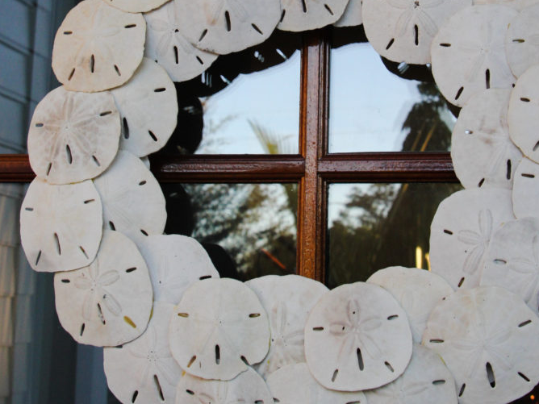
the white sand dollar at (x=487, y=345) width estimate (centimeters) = 9
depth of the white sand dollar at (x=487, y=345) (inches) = 35
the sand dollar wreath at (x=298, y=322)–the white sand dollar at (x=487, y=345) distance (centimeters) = 14
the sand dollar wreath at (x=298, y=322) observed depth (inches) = 36
